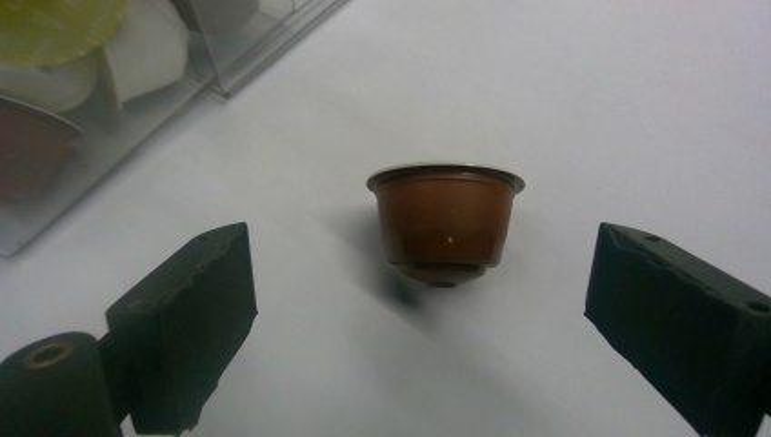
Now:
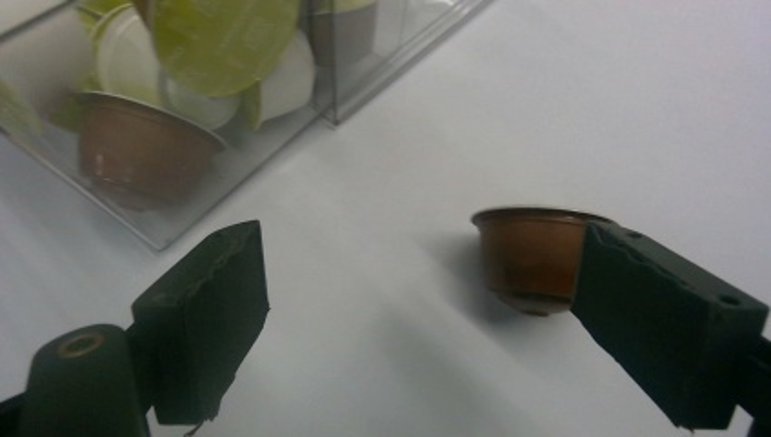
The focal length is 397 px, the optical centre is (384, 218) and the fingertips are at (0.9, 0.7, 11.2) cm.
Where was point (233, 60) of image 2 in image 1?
[45, 18]
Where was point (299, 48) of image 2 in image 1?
[157, 9]
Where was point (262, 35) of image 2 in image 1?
out of view
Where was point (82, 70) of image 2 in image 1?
out of view
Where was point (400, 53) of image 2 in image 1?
[299, 14]
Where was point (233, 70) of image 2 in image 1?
[51, 30]
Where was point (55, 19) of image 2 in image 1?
out of view
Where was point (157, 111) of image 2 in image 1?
out of view
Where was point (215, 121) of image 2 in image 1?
[63, 100]
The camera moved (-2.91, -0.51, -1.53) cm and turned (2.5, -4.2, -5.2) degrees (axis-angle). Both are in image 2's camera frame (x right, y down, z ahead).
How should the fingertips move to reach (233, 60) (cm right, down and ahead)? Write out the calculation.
Same point in image 1: (45, 18)
Lens distortion: small
Corrected for the turn = (45, 18) rotated by (-2.5, 4.2, 5.2) degrees = (116, 23)
Shift in x = 116 - 233 = -117 px
Pixels from centre = 116 - 384 = -268 px
Depth = (focal length * move right - pixels from centre * move ahead) / shift = (397 * (-2.91) - (-268) * (-1.53)) / (-117) = (-1155.27 - 410.04) / (-117) = -1565.31 / (-117) = 13.4 cm
Right of the camera = (x - centre x) * depth / focal length = (233 - 384) * 13.4 / 397 = -5.1 cm
Down from the camera = (y - centre y) * depth / focal length = (60 - 218) * 13.4 / 397 = -5.3 cm
Offset = (right, down, depth) - fingertips = (-5.1, -5.3, 13.4) - (0.9, 0.7, 11.2) = (-6.0, -6.0, 2.2) cm
Between the fingers? no
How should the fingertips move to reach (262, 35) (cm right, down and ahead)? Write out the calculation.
Same point in image 1: out of view, so can't triangulate
Depth by eye: about 13.5 cm
Right of the camera = (x - centre x) * depth / focal length = (262 - 384) * 13.5 / 397 = -4.1 cm
Down from the camera = (y - centre y) * depth / focal length = (35 - 218) * 13.5 / 397 = -6.2 cm
Offset = (right, down, depth) - fingertips = (-4.1, -6.2, 13.5) - (0.9, 0.7, 11.2) = (-5.0, -6.9, 2.3) cm
Between the fingers? no
